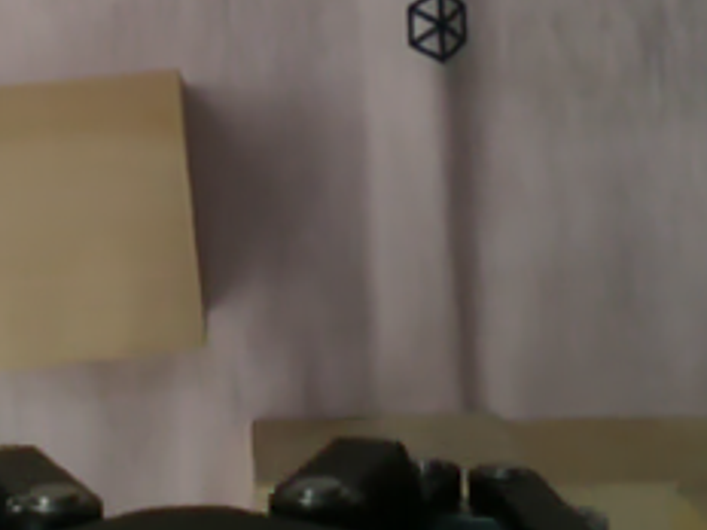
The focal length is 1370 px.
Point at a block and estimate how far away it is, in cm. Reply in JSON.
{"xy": [56, 272], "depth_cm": 28.8}
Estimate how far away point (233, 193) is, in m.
0.346
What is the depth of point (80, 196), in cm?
28.8
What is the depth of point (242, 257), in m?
0.345
